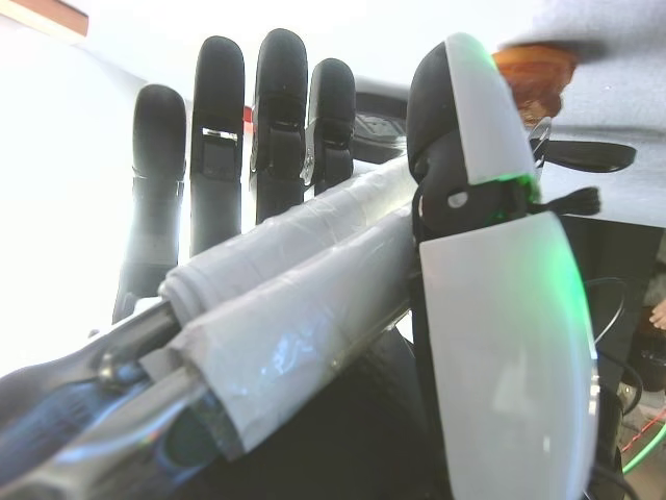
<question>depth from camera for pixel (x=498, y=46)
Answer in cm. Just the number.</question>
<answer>16.9</answer>
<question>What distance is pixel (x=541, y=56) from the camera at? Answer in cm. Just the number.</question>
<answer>16.0</answer>
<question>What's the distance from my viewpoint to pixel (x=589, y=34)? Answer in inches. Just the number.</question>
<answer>5.8</answer>
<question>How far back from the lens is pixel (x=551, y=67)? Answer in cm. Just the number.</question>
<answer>15.8</answer>
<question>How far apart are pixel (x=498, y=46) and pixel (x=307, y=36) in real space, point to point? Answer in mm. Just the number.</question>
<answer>112</answer>
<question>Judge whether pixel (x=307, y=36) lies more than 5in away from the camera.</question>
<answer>yes</answer>
